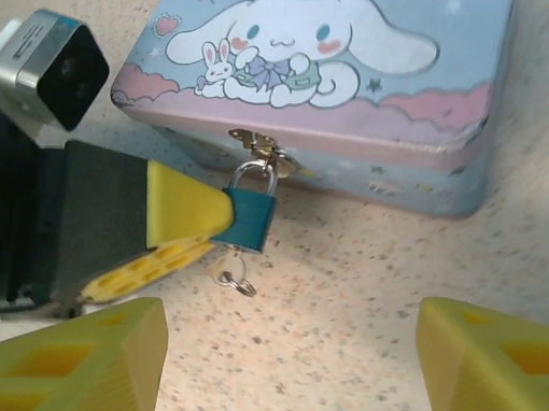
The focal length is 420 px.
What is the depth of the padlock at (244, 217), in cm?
19.4
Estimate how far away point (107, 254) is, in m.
0.148
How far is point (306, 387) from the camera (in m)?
0.187
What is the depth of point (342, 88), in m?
0.156
